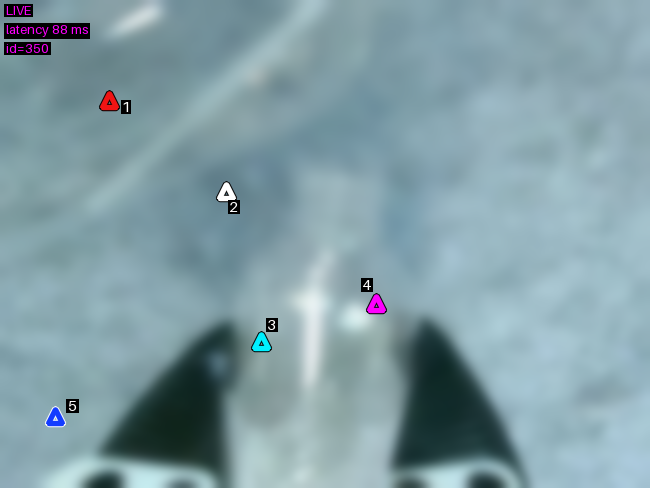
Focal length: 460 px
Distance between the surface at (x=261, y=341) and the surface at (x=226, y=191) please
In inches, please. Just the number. 1.5
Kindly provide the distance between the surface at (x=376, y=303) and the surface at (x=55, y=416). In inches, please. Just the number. 4.5
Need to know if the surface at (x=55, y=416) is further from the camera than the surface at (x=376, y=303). yep
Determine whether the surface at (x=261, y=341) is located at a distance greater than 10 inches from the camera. nope
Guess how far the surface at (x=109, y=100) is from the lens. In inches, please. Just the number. 4.1
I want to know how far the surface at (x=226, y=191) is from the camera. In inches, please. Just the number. 4.4
